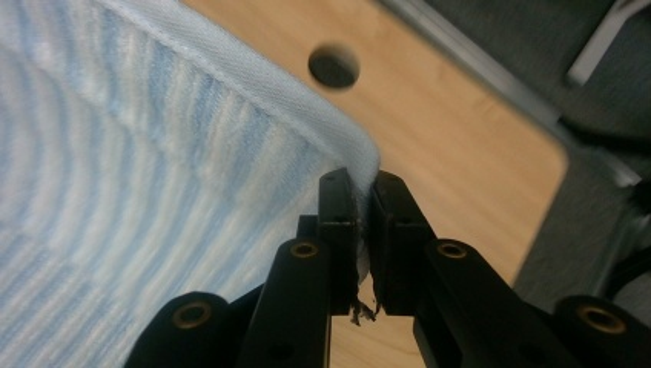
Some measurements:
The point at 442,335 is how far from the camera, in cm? 7.0cm
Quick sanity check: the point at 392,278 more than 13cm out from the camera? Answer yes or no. no
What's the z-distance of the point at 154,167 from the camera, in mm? 207mm
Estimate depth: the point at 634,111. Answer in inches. 46.8in
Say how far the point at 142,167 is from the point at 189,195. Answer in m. 0.034m
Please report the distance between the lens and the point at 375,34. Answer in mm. 339mm
